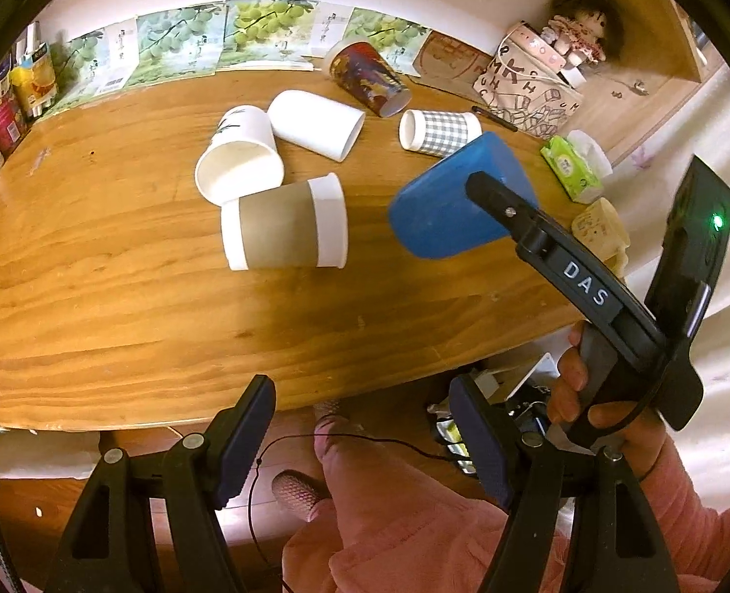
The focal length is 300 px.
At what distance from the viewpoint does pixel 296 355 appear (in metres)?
0.212

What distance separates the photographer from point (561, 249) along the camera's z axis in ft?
0.316

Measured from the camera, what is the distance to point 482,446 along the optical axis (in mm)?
78

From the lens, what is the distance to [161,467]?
0.063 m

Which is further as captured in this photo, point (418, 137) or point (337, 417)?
point (337, 417)

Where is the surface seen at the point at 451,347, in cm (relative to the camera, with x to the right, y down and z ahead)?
(7.6, 4.5, 25.6)

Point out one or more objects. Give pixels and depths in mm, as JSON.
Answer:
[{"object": "blue cup", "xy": [452, 205], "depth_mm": 178}, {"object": "tissue pack", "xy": [574, 171], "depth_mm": 442}, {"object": "bag", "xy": [530, 92], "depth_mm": 415}]

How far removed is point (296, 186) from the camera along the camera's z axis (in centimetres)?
19.2

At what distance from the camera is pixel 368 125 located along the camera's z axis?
0.342 meters

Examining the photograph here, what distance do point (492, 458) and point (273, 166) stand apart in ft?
0.759

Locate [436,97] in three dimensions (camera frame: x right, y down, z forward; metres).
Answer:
(0.129, -0.357, 0.445)

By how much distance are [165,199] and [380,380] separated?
0.248 meters

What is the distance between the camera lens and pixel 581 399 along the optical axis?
0.127 meters

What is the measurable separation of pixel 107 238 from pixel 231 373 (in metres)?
0.170

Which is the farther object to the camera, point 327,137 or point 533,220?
point 327,137

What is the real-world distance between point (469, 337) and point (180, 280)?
25.4 centimetres

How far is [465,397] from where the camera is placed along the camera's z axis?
0.095 metres

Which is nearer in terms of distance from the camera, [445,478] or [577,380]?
[577,380]
